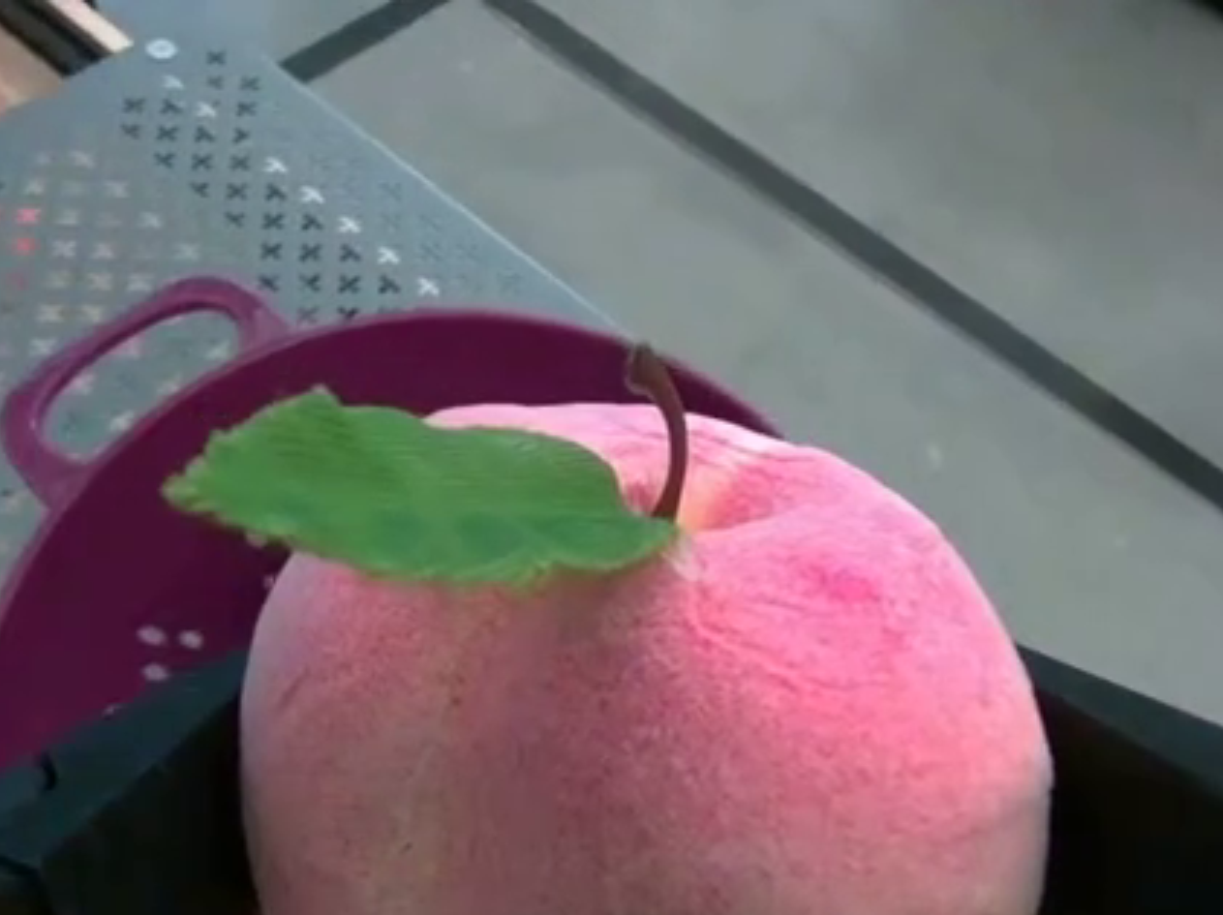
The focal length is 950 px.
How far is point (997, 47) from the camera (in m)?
1.912
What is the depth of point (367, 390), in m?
0.186
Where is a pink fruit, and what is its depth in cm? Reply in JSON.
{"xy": [646, 794], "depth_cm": 6.7}
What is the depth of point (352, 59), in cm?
170.6
